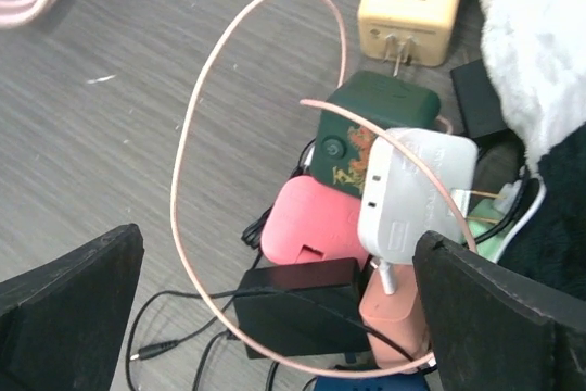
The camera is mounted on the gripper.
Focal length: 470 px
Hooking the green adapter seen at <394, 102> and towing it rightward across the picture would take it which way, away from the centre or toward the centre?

away from the centre

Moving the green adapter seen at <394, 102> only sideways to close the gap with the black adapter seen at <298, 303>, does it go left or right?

left

